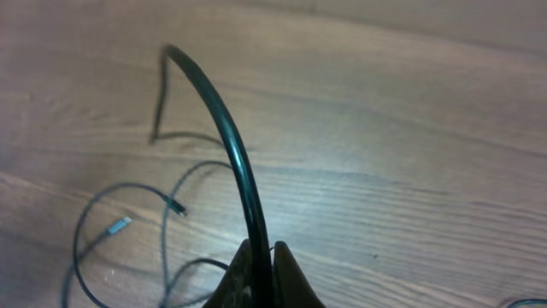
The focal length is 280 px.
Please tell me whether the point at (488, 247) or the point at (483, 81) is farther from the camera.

point at (483, 81)

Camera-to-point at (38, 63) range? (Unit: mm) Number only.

453

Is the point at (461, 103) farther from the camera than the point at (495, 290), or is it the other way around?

point at (461, 103)

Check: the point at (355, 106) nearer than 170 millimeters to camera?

nope

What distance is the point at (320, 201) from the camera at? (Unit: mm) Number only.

371

